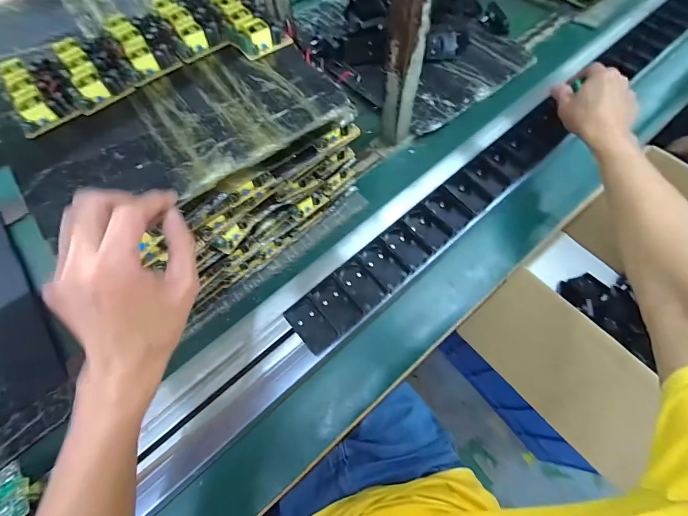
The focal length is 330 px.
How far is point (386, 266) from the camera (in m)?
0.46
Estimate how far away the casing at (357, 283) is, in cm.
45.5
